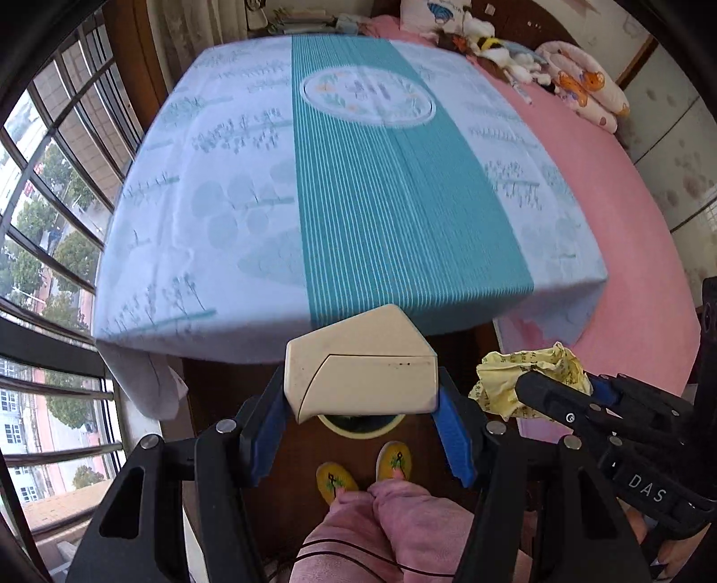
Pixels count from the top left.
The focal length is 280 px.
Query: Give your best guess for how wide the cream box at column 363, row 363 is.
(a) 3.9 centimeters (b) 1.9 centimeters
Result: a
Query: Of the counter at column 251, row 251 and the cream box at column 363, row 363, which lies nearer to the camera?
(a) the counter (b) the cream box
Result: b
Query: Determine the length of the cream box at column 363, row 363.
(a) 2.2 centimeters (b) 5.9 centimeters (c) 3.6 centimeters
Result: b
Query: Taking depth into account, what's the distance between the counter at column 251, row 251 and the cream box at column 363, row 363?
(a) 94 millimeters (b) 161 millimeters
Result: b
